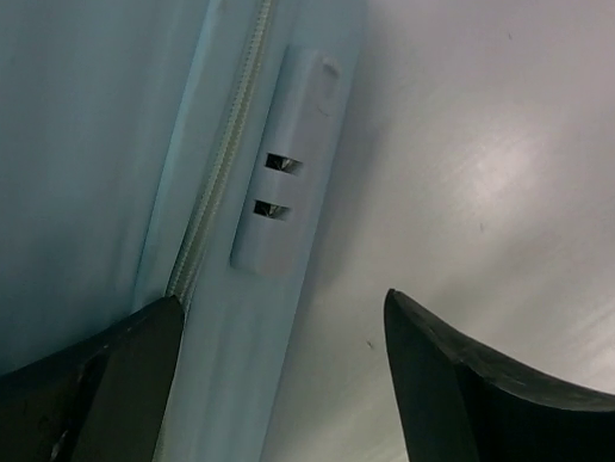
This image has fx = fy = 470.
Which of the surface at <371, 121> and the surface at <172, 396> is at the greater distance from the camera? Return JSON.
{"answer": "surface at <371, 121>"}
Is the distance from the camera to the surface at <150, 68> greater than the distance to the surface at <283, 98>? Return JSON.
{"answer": false}
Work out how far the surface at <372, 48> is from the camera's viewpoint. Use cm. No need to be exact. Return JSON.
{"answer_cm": 28}
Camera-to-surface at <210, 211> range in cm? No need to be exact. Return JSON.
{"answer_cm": 15}
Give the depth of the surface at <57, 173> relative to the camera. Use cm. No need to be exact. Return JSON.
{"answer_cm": 11}
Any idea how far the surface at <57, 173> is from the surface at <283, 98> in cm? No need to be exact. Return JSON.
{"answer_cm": 9}
